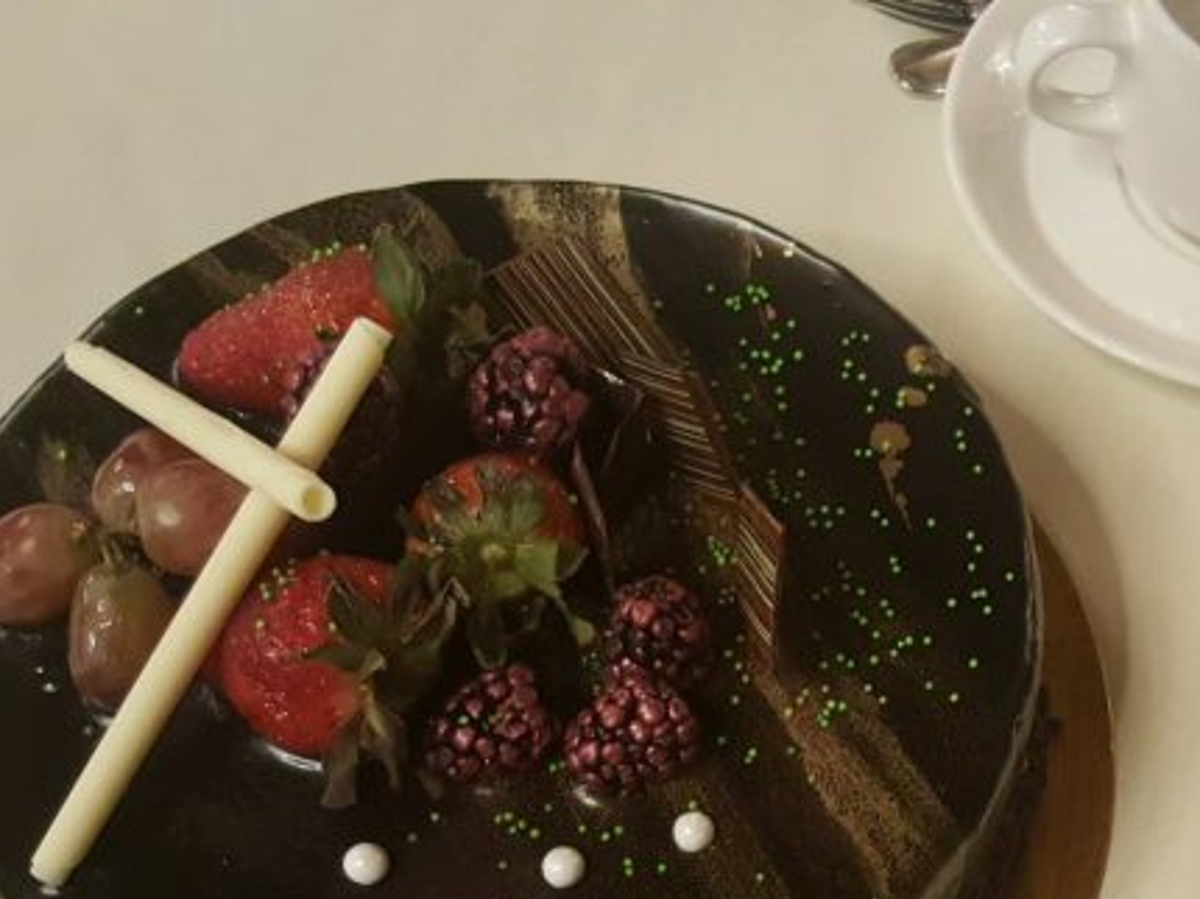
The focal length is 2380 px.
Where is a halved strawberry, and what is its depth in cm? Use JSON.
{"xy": [333, 660], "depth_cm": 42.7}
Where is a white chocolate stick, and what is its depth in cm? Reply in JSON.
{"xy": [207, 598], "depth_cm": 43.8}
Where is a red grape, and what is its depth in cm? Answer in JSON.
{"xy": [113, 629], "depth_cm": 44.5}
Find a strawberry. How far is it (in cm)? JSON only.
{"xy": [327, 308], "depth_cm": 47.5}
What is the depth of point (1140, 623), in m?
0.532
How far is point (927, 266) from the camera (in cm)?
58.0
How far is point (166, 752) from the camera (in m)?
0.450
